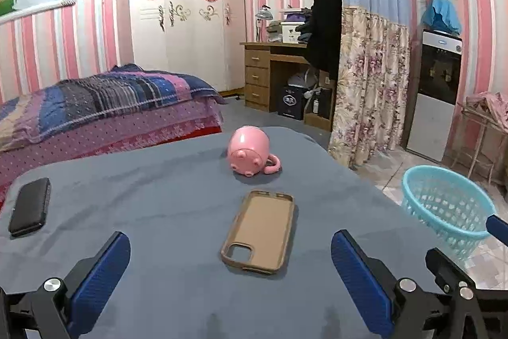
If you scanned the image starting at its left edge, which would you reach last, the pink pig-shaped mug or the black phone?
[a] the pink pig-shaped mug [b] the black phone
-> a
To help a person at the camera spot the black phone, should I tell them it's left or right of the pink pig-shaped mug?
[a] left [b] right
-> a
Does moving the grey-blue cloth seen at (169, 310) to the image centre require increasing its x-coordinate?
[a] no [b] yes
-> b
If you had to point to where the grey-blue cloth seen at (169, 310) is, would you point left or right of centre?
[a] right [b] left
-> b
